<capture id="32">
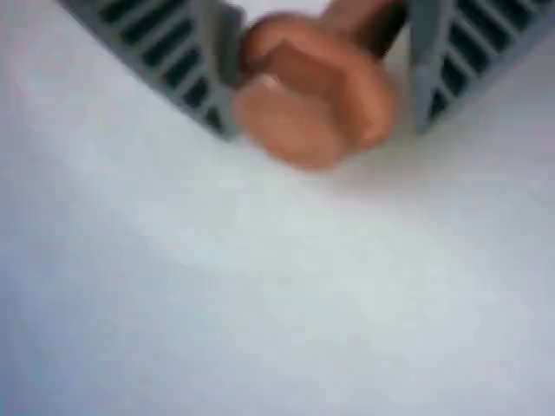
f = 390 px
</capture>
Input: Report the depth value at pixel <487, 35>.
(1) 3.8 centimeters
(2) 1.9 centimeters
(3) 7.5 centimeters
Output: (3)
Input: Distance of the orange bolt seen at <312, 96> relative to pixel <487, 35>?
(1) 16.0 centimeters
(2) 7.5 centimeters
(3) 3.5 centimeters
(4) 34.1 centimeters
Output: (3)
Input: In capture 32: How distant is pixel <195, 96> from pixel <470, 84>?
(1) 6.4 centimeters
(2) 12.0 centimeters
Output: (1)
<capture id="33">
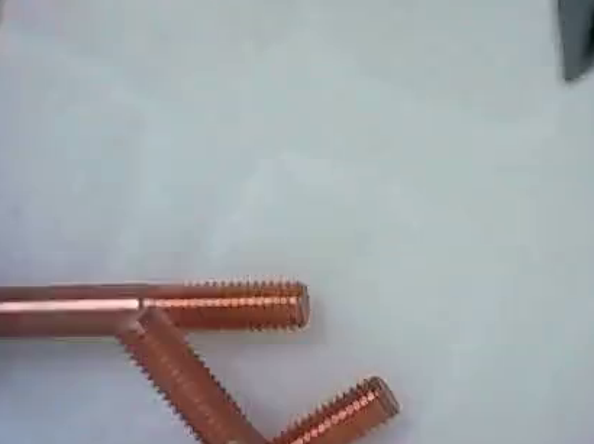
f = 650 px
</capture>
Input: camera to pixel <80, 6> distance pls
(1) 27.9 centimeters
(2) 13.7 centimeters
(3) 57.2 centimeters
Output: (1)
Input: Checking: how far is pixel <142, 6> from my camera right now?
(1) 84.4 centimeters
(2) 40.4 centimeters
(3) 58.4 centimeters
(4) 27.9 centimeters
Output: (4)
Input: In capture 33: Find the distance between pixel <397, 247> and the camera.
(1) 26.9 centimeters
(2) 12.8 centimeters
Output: (1)
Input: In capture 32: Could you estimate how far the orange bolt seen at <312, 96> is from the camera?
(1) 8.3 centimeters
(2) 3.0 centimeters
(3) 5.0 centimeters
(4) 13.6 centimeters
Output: (1)
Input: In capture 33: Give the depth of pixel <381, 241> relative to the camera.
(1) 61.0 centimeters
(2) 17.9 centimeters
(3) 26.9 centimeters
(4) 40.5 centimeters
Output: (3)
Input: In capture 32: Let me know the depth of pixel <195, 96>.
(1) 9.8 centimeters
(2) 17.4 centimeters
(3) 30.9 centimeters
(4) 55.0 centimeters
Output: (1)
